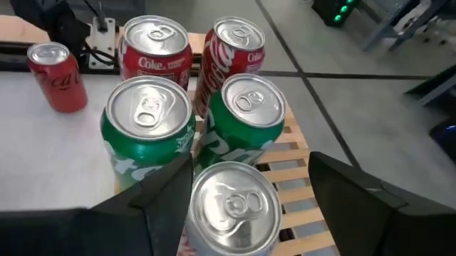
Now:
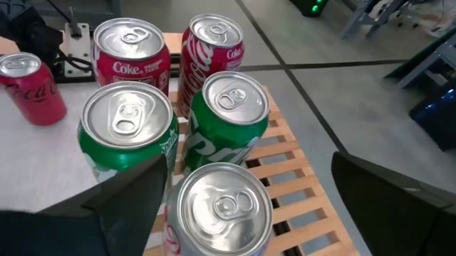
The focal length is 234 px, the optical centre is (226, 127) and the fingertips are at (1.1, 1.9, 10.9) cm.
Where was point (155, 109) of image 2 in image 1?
[175, 104]
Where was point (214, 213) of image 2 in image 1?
[224, 210]
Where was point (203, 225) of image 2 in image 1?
[212, 221]
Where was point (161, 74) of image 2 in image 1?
[182, 71]
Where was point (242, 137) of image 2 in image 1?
[257, 139]
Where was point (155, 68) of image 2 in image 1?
[178, 66]
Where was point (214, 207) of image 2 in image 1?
[225, 204]
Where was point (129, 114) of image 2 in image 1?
[150, 107]
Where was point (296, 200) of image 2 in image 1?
[303, 208]
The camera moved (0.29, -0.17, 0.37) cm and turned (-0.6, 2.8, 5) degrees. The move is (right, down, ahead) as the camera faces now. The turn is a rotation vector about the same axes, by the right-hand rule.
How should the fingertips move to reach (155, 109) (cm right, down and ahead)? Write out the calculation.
In image 1: (175, 104)
Lens distortion: small
Corrected for the turn = (175, 104) rotated by (0.6, -2.8, -5) degrees = (161, 106)
Shift in x = 161 − 155 = 6 px, too small to triangulate
Depth ≈ 15.3 cm
Right of the camera = (x − centre x) × depth / focal length = (155 − 226) × 15.3 / 234 = -4.6 cm
Down from the camera = (y − centre y) × depth / focal length = (109 − 127) × 15.3 / 234 = -1.2 cm
Offset = (right, down, depth) − fingertips = (-4.6, -1.2, 15.3) − (1.1, 1.9, 10.9) = (-5.7, -3.1, 4.4) cm
If I closed now, would that point be between the fingertips? no
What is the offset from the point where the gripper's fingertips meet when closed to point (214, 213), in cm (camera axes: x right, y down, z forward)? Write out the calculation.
In image 1: (224, 210)
Lens distortion: small
Corrected for the turn = (224, 210) rotated by (0.6, -2.8, -5) degrees = (220, 208)
Shift in x = 220 − 214 = 6 px, too small to triangulate
Depth ≈ 12.5 cm
Right of the camera = (x − centre x) × depth / focal length = (214 − 226) × 12.5 / 234 = -0.6 cm
Down from the camera = (y − centre y) × depth / focal length = (213 − 127) × 12.5 / 234 = 4.6 cm
Offset = (right, down, depth) − fingertips = (-0.6, 4.6, 12.5) − (1.1, 1.9, 10.9) = (-1.7, 2.7, 1.6) cm
If I closed now, would that point be between the fingertips? no
